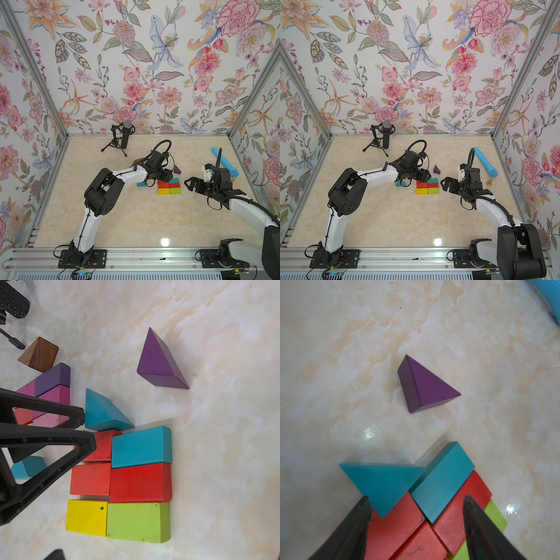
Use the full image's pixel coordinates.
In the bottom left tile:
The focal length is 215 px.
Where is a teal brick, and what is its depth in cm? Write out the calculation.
Location: (141, 447)
Edges: (140, 431), (143, 465)
Apparent span = sqrt((143 - 140)^2 + (465 - 431)^2) = 34 px
Actual span: about 2.9 cm
Depth = focal length * actual span / apparent span = 215 * 2.9 / 34 = 18.3 cm
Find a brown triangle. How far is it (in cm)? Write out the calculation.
Location: (40, 353)
Edges: (32, 368), (46, 340)
Apparent span = sqrt((46 - 32)^2 + (368 - 340)^2) = 31 px
Actual span: about 4.3 cm
Depth = focal length * actual span / apparent span = 215 * 4.3 / 31 = 29.8 cm
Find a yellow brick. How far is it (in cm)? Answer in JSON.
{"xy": [86, 517], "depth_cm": 21.7}
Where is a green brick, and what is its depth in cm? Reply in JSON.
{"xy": [138, 522], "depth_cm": 18.5}
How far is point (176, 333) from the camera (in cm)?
21.7
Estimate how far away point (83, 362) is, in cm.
28.8
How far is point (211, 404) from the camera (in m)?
0.184
